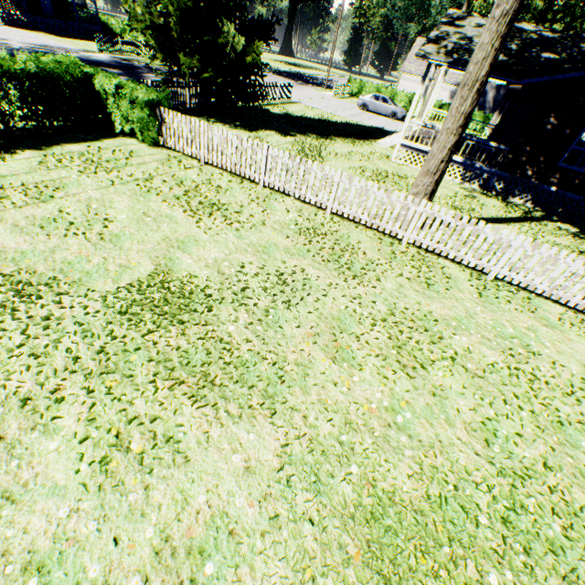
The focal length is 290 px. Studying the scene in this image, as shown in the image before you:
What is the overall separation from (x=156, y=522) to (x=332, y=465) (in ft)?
6.70

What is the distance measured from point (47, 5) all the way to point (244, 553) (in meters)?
53.3

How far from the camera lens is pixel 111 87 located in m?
10.2

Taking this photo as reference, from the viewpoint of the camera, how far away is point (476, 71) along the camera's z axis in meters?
7.12

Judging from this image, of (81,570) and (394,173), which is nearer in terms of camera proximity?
(81,570)

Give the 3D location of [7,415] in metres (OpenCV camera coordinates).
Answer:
(-3.41, 1.47, 3.50)

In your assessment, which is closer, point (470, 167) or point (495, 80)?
point (470, 167)

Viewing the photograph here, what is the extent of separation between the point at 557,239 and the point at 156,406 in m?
14.9

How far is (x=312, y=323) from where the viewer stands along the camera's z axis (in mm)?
5605

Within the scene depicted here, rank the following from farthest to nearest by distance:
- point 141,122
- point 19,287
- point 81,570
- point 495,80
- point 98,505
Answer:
point 495,80 → point 141,122 → point 19,287 → point 98,505 → point 81,570

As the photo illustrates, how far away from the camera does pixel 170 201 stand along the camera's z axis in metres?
8.15

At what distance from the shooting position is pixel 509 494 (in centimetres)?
388

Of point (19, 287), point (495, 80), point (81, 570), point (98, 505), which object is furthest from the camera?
point (495, 80)

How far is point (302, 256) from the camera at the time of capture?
23.9ft

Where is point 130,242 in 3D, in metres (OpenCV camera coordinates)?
(-3.57, -1.10, 6.43)

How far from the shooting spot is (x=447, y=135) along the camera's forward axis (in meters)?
8.05

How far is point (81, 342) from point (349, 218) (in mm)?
7715

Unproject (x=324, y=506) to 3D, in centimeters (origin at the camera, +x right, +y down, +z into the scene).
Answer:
(36, 245, 335)

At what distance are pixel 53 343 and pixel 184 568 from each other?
11.3 feet

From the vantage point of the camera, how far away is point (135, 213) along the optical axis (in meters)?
7.36

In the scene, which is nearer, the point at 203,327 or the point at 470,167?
the point at 203,327

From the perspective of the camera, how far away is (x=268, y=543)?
3061 mm

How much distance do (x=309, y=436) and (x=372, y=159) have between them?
15346 mm
